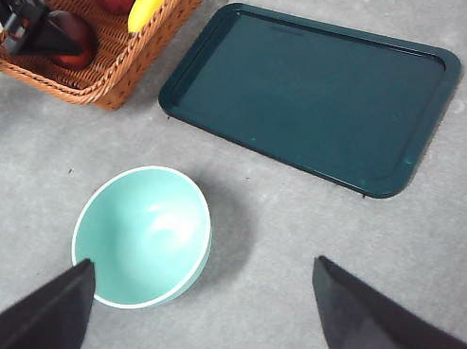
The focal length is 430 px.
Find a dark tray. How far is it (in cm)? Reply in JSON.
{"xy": [344, 104], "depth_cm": 40.6}
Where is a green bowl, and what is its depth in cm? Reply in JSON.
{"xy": [142, 229], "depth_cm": 40.7}
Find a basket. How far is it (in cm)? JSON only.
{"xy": [106, 82], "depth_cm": 42.4}
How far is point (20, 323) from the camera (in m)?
0.086
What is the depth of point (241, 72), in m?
0.460
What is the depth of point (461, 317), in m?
0.303
